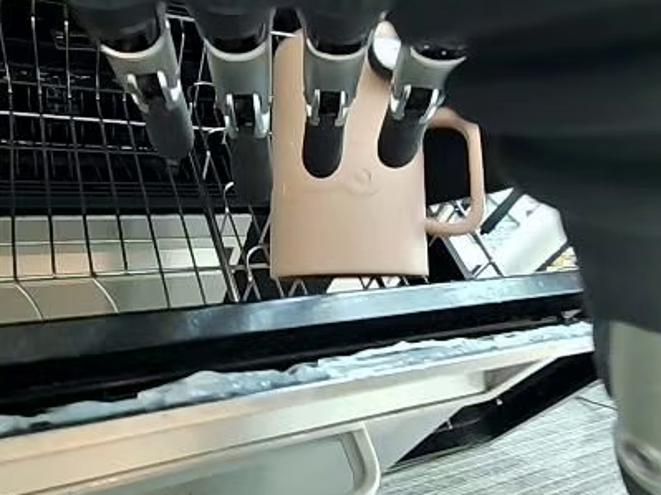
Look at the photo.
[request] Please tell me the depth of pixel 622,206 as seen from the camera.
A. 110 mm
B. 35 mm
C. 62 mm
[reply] C. 62 mm
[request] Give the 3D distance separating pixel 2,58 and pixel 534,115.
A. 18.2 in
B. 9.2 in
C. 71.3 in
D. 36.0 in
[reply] A. 18.2 in
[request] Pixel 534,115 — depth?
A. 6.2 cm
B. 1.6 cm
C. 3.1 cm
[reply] A. 6.2 cm
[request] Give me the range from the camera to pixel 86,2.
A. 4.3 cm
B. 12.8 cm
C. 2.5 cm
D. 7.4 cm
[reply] D. 7.4 cm
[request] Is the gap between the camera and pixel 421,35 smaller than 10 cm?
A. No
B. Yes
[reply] B. Yes
